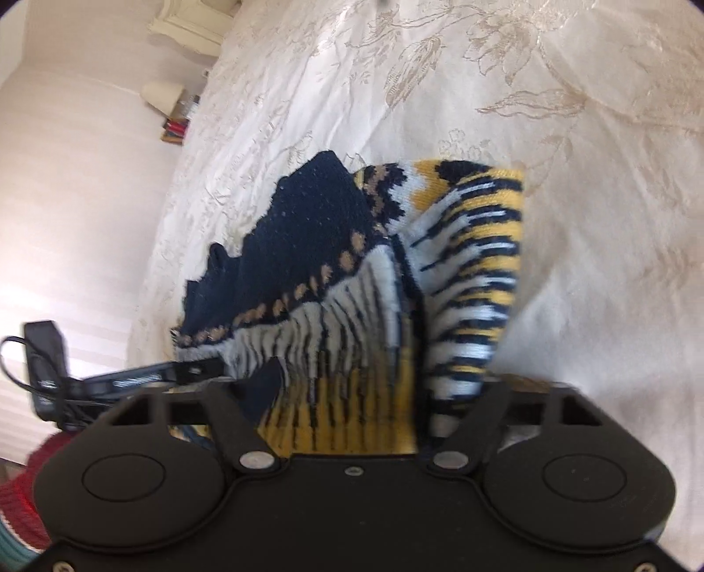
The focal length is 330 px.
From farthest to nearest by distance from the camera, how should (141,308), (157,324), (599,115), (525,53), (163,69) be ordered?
1. (163,69)
2. (141,308)
3. (157,324)
4. (525,53)
5. (599,115)

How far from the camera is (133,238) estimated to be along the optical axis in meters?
1.395

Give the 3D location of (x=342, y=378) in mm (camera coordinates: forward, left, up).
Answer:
(139, 6, -39)

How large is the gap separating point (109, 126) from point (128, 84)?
33.0 cm

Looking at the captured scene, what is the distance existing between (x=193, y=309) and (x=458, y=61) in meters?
0.340

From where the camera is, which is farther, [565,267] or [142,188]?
[142,188]

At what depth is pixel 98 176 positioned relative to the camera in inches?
50.03

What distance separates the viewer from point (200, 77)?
4.815 feet

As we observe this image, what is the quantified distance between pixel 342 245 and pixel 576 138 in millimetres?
120

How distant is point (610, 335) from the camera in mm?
77

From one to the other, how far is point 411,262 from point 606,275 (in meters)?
0.075

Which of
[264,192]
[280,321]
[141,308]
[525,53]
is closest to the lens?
[525,53]

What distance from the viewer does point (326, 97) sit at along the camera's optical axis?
246mm

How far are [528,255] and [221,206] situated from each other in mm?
387

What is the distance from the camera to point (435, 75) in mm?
152

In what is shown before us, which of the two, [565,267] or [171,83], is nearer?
[565,267]

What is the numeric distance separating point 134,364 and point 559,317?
32.71 inches

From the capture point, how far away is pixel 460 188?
111mm

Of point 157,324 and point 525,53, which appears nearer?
point 525,53

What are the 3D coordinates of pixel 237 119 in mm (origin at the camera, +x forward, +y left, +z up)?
(492, 205, 296)

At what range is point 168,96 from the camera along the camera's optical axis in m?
1.391

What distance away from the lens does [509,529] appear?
37mm

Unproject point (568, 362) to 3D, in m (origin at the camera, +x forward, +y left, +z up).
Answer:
(0.087, -0.068, -0.023)
